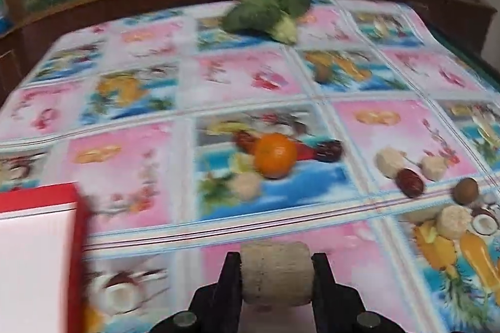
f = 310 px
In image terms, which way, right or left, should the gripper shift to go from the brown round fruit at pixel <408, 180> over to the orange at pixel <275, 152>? left
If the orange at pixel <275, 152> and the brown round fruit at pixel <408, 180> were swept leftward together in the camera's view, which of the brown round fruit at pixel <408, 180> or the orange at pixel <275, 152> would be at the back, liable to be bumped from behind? the brown round fruit
